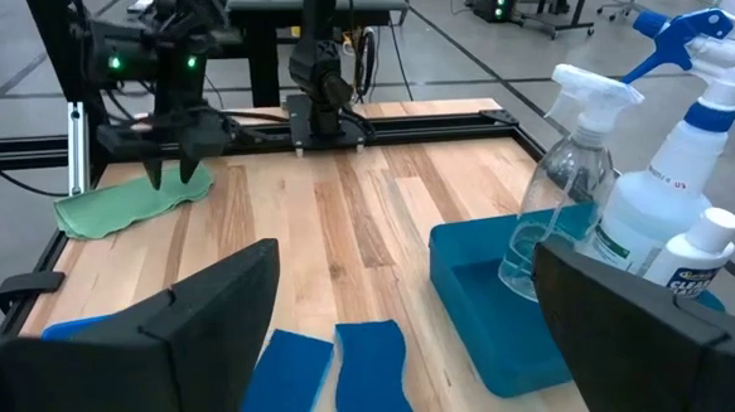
fingertip plane to the blue-trigger spray bottle located at (690, 148) ... 0.25 metres
the white bottle located at (696, 267) distance from lens ... 0.34 metres
lateral and vertical end effector move to the white bottle located at (696, 267) ... Right by 0.26 metres, down by 0.13 metres
sideways alignment to the blue-trigger spray bottle located at (690, 148) ... Right by 0.27 metres
